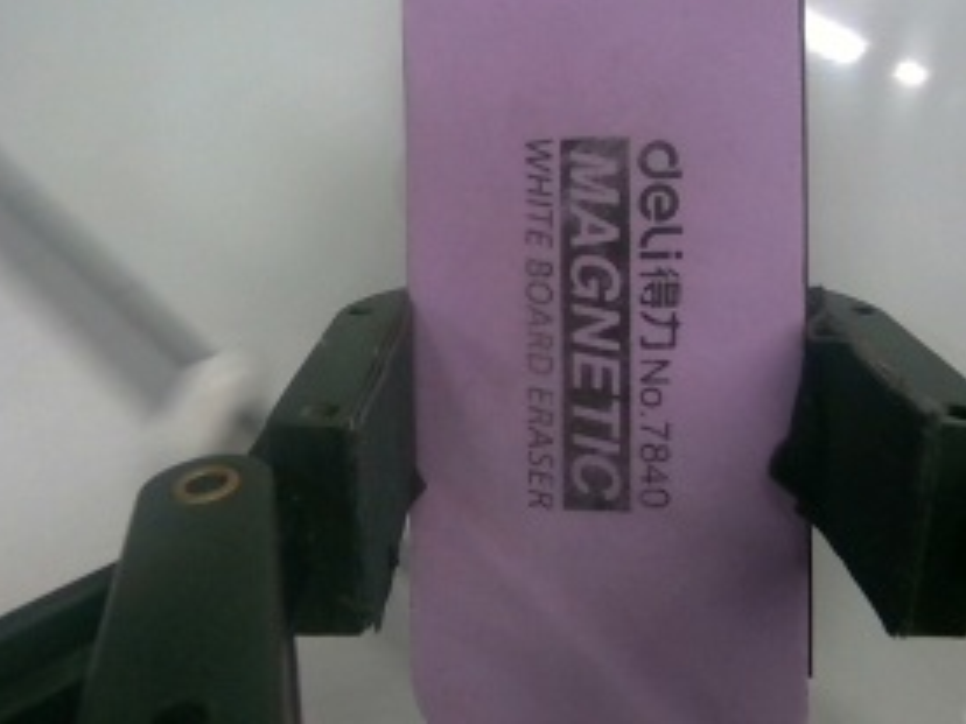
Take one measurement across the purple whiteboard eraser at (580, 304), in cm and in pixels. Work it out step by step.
True size ≈ 4.3 cm
Opposite edges: (415, 307), (803, 302)
Size in pixels = sqrt((803 - 415)^2 + (307 - 302)^2) = 388 px
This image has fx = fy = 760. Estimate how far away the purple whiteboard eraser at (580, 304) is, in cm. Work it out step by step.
Distance from the camera = focal length * true size / size in pixels = 760 * 4.3 / 388 = 8.4 cm
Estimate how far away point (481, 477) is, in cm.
8.8
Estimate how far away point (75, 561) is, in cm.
14.7
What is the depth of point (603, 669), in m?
0.087
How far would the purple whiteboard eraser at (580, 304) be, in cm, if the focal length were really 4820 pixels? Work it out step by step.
Distance from the camera = focal length * true size / size in pixels = 4820 * 4.3 / 388 = 53.4 cm
